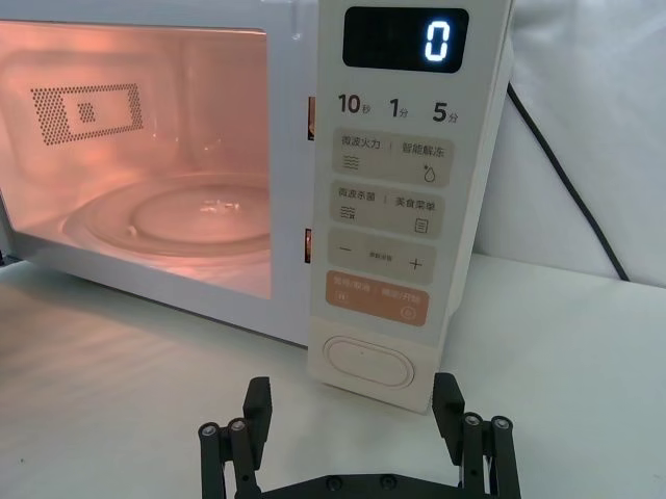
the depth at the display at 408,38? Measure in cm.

17.2cm

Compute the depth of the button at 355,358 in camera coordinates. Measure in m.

0.252m

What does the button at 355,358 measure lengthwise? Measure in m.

0.056m

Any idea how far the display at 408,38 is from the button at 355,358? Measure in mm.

176mm

